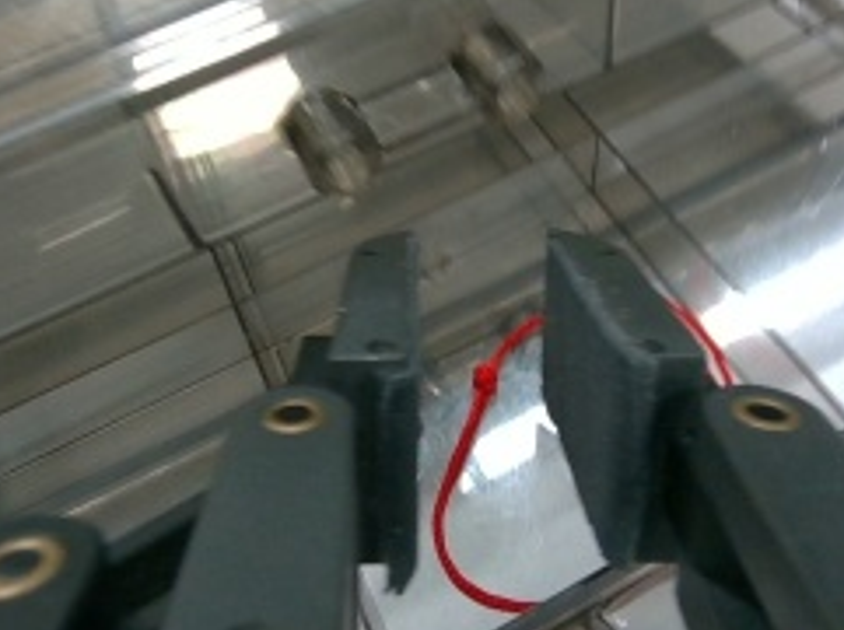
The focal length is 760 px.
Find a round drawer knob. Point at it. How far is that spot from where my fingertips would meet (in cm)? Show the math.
Where the fingertips would meet: at (485, 292), depth ≈ 11.4 cm
Round drawer knob: at (330, 141), depth ≈ 10.1 cm
Forward = object depth - fingertip depth = 10.1 - 11.4 = -1.3 cm
Right of the fingertips ≈ -2.1 cm
Down from the fingertips ≈ -2.1 cm
Distance = √(forward² + right² + down²) = √((-1.3)² + (-2.1)² + (-2.1)²) = 3.2 cm
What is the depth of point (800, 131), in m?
0.196
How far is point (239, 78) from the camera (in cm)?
9.4
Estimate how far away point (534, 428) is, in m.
0.166
